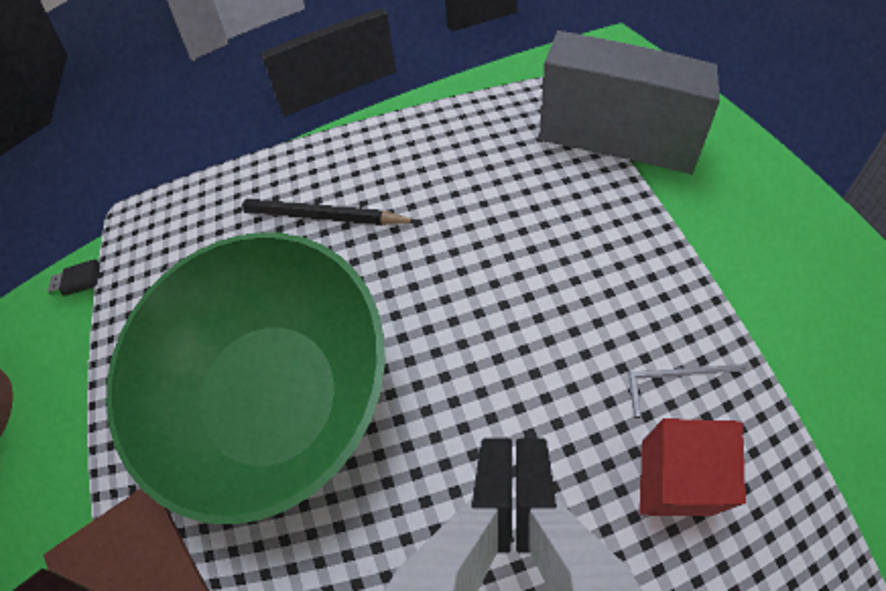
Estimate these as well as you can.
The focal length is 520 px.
Your fingertips get to the pencil located at (324, 212) if you move the hand 9.7 centimeters to the left, 6.8 centimeters up and 12.4 centimeters forward.
Only counting the approach direction, the hex key is forward of the fingertip plane by 7.9 centimeters.
Centering the claw on the surface at (45, 330) means moving it 27.1 centimeters to the left and 0.4 centimeters up.
